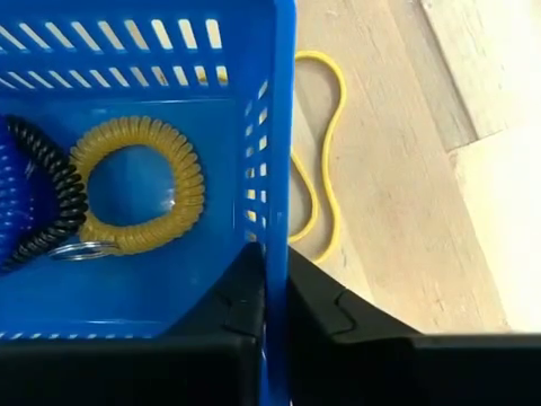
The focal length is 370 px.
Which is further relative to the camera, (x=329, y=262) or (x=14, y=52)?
(x=329, y=262)

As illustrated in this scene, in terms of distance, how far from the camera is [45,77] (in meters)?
0.128

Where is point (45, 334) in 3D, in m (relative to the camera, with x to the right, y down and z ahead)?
(-0.096, 0.056, 0.149)

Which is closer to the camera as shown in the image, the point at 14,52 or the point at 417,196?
the point at 14,52

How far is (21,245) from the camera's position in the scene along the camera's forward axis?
0.128 meters

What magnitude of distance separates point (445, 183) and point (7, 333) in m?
0.194

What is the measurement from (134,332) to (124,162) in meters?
0.070

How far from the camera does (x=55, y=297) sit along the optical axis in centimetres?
14.9

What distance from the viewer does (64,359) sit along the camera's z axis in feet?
0.104

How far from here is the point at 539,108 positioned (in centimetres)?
15.0

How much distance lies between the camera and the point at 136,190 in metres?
0.147

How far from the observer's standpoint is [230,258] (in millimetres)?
151

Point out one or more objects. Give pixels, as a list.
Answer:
- rubber band [315,159]

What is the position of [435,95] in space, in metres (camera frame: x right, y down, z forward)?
(0.064, -0.042, 0.148)

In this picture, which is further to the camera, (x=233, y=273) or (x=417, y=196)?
(x=417, y=196)

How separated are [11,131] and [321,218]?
0.401 feet

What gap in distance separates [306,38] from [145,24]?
2.62 inches

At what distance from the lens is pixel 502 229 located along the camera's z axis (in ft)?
0.500
